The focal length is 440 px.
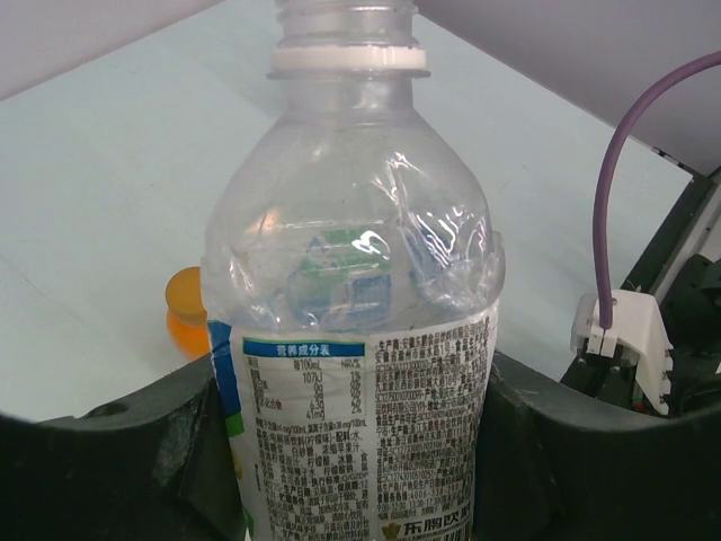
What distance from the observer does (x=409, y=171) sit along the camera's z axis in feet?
0.293

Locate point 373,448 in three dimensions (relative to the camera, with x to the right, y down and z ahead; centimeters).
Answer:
(0.2, 3.4, 8.5)

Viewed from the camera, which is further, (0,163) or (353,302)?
(0,163)

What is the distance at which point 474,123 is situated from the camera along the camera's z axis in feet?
1.970

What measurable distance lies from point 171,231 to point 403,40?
1.448 feet

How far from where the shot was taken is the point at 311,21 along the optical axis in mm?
84

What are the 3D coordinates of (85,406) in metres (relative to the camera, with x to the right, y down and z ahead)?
(-0.243, 0.115, 0.378)

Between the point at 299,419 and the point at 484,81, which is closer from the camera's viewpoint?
the point at 299,419

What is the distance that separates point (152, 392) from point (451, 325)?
0.059 m

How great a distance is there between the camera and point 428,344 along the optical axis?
8.3cm

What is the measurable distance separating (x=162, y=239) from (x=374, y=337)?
17.52 inches

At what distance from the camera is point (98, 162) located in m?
0.507

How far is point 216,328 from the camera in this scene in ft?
0.276

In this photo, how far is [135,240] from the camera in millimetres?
462

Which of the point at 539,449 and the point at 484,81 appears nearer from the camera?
the point at 539,449

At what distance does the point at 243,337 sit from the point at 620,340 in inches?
10.69

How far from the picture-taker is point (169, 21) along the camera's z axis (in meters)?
0.638

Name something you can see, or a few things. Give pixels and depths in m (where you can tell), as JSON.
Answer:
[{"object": "squat orange bottle", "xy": [186, 312], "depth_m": 0.311}, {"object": "purple cable", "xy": [607, 169]}]
